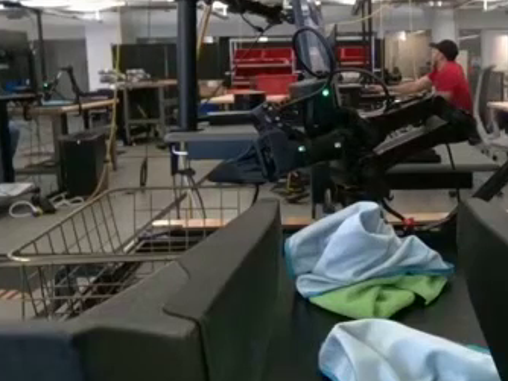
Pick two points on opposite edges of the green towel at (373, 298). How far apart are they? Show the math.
Real size: about 15.3 cm
Opposite edges: (320, 305), (441, 290)
Size in pixels = sqrt((441 - 320)^2 + (305 - 290)^2) = 122 px
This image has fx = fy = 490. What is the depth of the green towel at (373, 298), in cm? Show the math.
Distance from the camera = focal length * real size / size in pixels = 490 * 15.3 / 122 = 61.5 cm
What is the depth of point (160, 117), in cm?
600.9
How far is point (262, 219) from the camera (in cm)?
9.2
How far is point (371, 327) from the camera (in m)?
0.453
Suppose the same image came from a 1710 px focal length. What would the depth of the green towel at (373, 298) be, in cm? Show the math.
Distance from the camera = focal length * real size / size in pixels = 1710 * 15.3 / 122 = 214.5 cm
